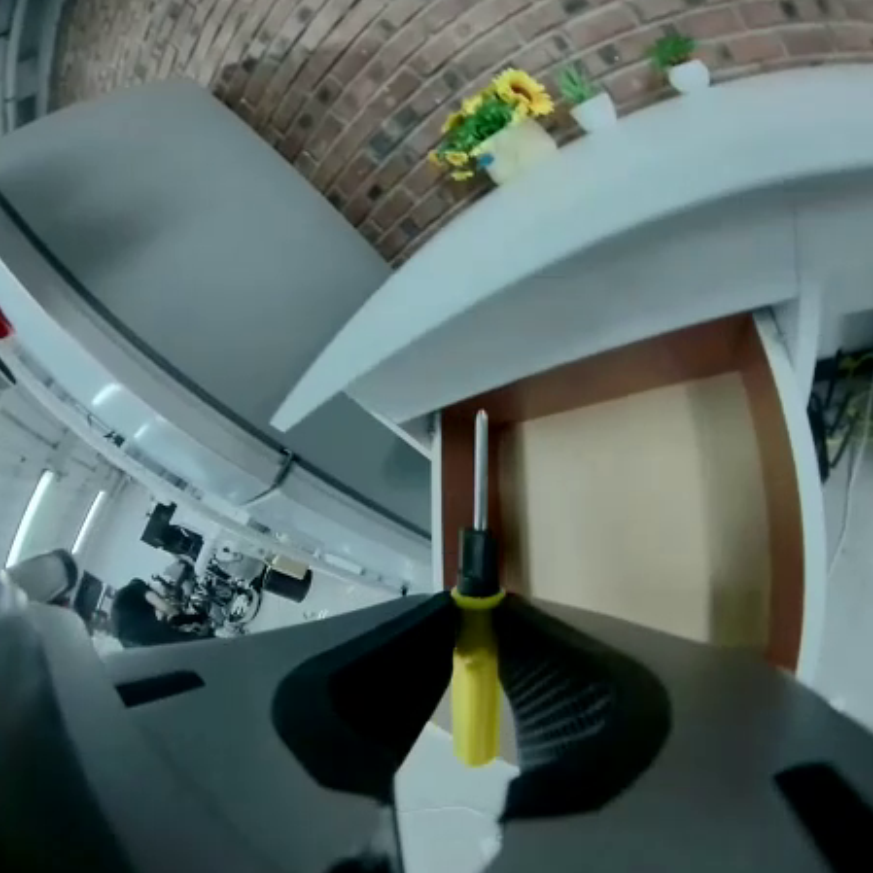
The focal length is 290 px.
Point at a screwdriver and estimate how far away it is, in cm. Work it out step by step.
Position in the image: (475, 673)
Edges: (453, 589), (502, 589)
Size in the image = 502 - 453 = 49 px
Actual size: about 1.8 cm
Distance from the camera = focal length * actual size / size in the image = 290 * 1.8 / 49 = 10.7 cm
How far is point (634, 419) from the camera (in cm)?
26.7
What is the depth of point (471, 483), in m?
0.32
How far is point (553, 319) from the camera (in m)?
0.14
